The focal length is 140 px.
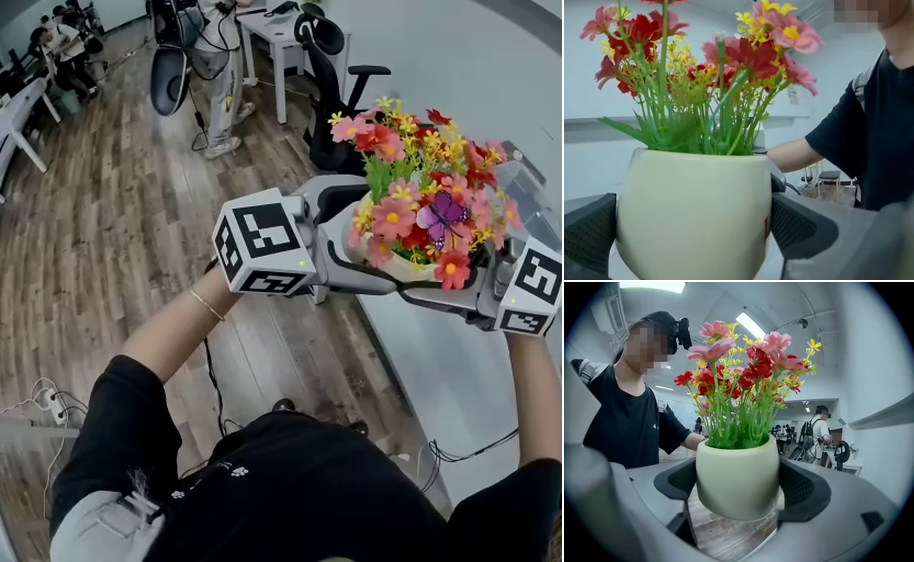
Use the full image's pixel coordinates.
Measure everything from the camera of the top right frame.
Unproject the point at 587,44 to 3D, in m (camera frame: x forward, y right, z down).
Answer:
(0.472, -1.110, -0.752)

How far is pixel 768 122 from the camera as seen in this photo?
1.97 m

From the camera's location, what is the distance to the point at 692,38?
1.14 m

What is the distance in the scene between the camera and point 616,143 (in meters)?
0.74

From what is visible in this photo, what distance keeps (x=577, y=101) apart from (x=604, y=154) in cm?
43.6

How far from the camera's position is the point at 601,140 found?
665 mm

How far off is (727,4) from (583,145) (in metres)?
2.44

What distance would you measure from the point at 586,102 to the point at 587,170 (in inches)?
19.82

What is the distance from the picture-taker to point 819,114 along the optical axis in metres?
2.84

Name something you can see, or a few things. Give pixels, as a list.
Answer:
- flowers [717,52]
- pot [694,224]

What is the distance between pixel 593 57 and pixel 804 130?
3.23 meters

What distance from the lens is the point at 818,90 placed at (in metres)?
2.76

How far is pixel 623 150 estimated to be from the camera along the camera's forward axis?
775mm

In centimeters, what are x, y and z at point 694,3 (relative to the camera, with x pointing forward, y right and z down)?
(123.4, -46.3, -182.0)

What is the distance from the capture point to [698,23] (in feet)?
4.03
